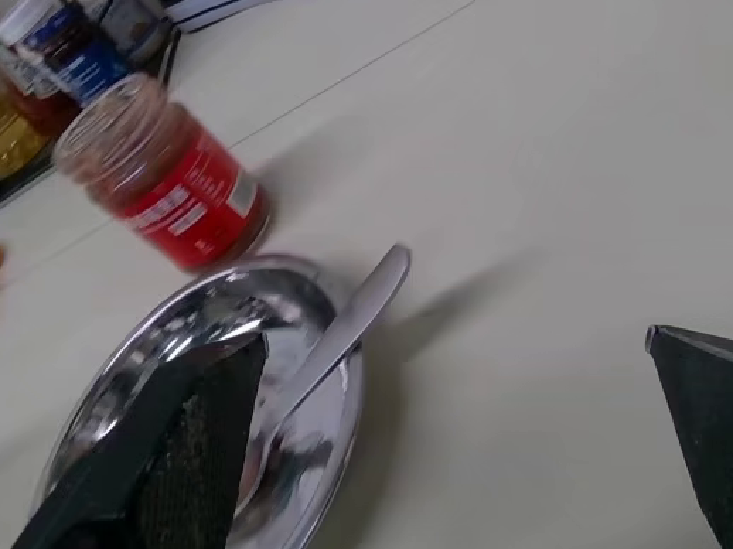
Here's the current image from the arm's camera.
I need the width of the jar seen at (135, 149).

54 mm.

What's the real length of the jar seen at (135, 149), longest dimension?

92 mm.

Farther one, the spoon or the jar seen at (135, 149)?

The jar.

